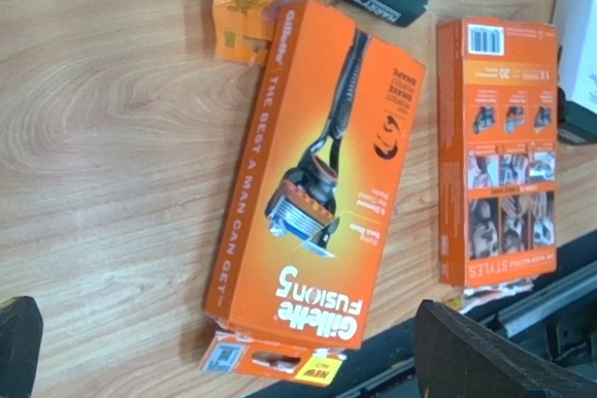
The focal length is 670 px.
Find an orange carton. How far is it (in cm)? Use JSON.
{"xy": [340, 81], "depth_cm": 36.7}
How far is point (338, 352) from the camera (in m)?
0.40
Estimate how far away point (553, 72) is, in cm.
46.8
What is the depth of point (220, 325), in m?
0.35
